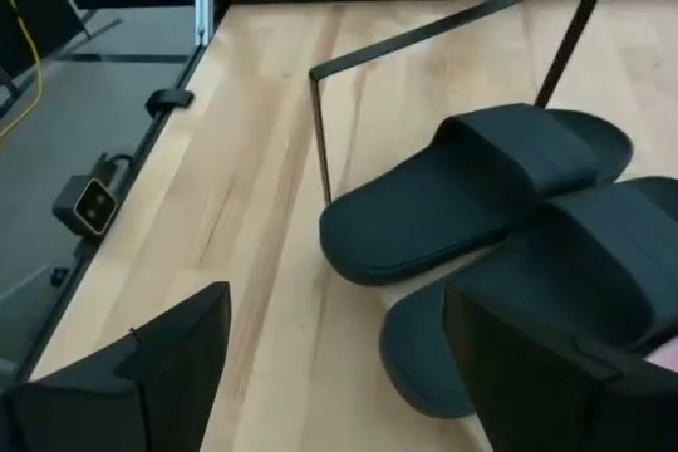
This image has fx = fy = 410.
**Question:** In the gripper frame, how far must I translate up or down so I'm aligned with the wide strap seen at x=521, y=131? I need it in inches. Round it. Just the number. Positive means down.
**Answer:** -1

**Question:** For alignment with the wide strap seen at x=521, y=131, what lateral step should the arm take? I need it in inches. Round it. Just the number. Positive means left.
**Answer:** -6

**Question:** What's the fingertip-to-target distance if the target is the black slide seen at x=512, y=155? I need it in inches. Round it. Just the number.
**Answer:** 8

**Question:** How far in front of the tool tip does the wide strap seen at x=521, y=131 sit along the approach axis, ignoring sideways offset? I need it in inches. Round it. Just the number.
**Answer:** 7

